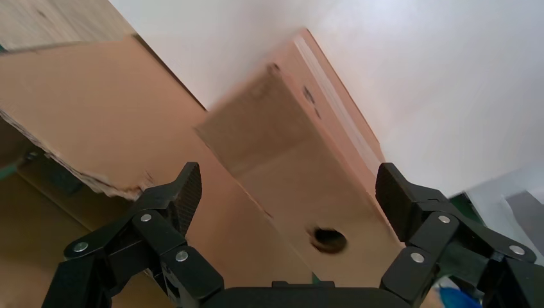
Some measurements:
Query: How far away from the viewer does the spot at pixel [172, 239] sit in m?
Result: 0.092 meters.
Query: The spot at pixel [201, 285] — depth in m?
Result: 0.074 meters.
Query: Give the depth of the spot at pixel [160, 208] relative to the camera. (in m)
Result: 0.112 meters.
Query: I need to know if the spot at pixel [67, 281] is closer than 0.053 meters to the camera. Write 1 for yes and 0 for no.
Result: 0
